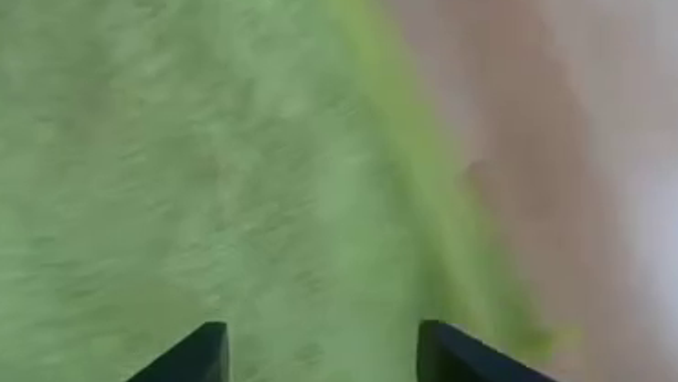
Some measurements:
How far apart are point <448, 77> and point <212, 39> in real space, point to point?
~0.070 metres.
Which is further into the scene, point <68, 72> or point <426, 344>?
Point <68, 72>.
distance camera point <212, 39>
~0.162 metres.
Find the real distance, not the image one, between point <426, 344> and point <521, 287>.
~0.084 metres.
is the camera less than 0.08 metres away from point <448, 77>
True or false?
False.
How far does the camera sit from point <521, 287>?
~0.175 metres.
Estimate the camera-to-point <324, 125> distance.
~0.167 metres.
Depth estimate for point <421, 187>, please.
~0.172 metres.
